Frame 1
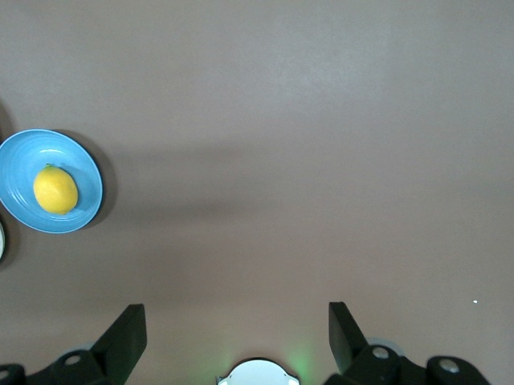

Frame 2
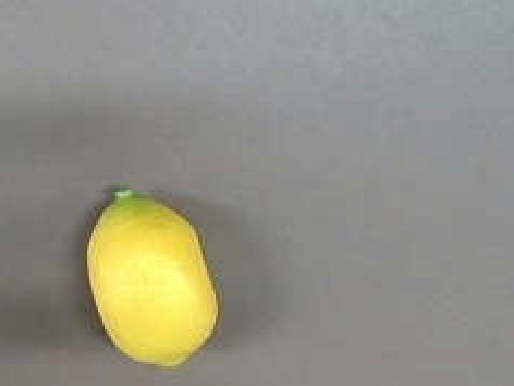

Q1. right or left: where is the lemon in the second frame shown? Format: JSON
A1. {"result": "left"}

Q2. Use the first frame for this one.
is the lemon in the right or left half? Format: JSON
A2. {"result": "left"}

